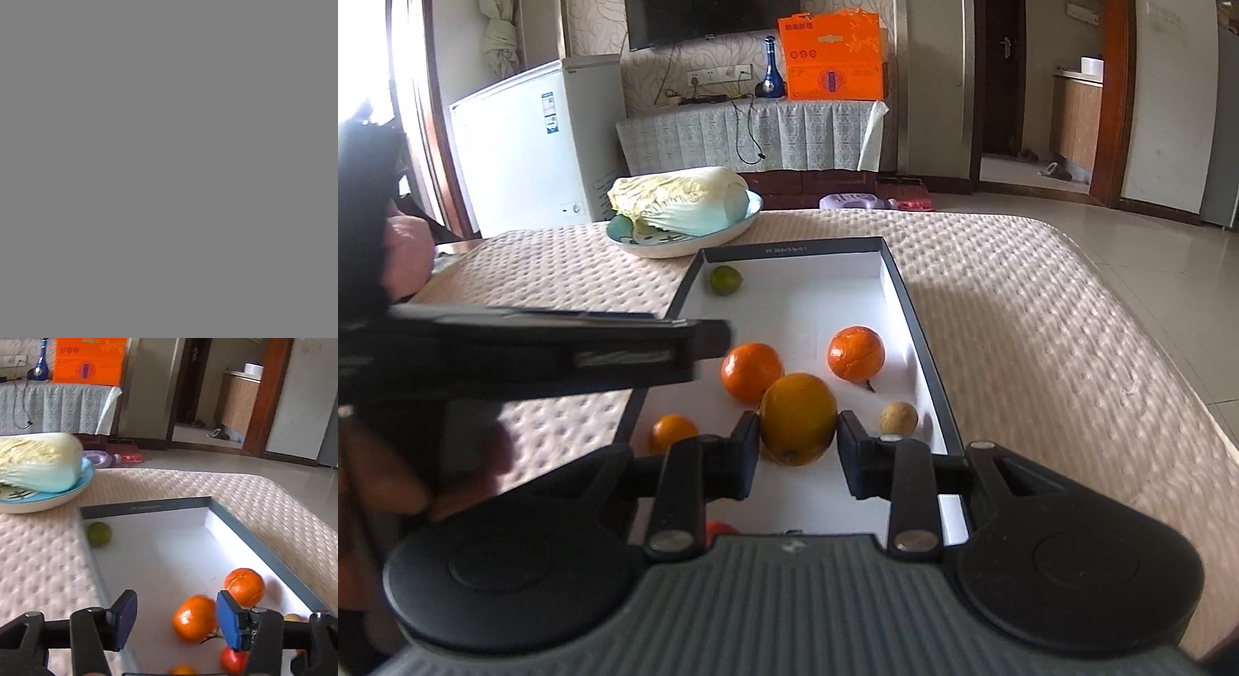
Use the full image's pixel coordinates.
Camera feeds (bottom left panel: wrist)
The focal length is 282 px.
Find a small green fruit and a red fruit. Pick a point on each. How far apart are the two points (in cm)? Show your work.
Small green fruit: pixel (99, 533), depth ≈ 29.8 cm
Red fruit: pixel (232, 661), depth ≈ 18.6 cm
Offset in the image plane ≈ 15.5 cm
Depth offset = 29.8 − 18.6 = 11.2 cm
Straight-line distance = √(offset in the image plane² + depth offset²) = √(15.5² + 11.2²) = 19.1 cm
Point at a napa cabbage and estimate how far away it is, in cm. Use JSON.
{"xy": [22, 461], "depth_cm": 32.8}
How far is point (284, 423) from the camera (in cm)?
250.7
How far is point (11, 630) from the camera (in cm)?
8.3
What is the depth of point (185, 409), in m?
3.291
